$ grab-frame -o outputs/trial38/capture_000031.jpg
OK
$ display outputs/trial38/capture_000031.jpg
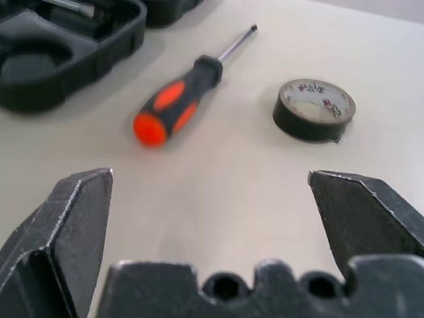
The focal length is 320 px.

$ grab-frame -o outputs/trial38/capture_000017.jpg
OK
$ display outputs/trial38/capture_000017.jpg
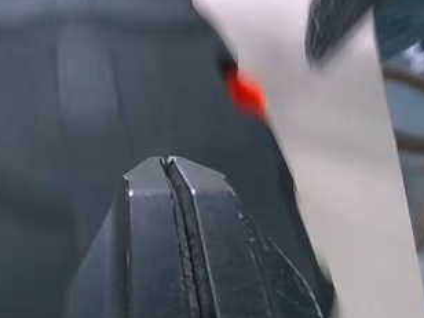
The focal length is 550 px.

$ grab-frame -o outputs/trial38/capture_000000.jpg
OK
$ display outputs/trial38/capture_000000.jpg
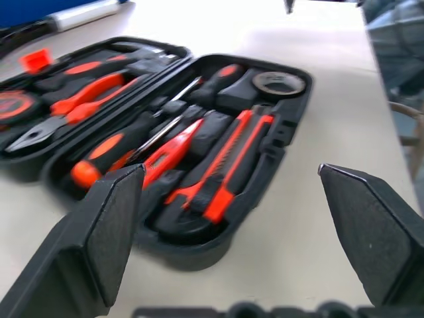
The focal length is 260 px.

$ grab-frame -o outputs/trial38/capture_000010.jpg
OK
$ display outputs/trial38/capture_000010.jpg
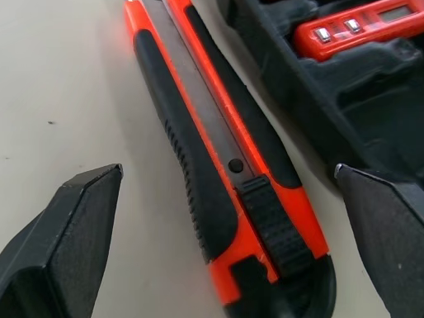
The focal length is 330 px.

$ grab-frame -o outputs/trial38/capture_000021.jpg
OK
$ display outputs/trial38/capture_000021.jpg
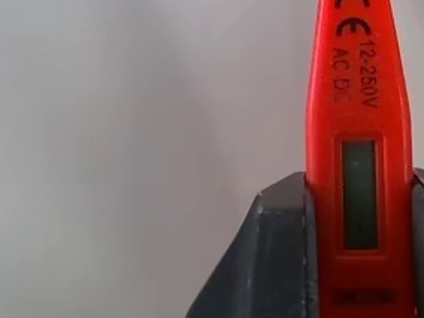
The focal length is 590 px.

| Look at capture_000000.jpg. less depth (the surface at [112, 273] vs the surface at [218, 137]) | The surface at [112, 273] |
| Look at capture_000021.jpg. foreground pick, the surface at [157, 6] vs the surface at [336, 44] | The surface at [336, 44] |
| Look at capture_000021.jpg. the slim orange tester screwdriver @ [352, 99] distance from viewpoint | 8.5 centimetres |
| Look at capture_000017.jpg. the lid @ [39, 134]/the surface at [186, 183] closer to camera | The surface at [186, 183] |
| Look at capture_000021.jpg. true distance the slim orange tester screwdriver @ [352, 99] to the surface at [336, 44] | 0.9 centimetres |
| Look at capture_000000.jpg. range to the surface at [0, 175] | 20.2 centimetres |
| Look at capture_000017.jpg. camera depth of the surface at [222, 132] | 19.4 centimetres |
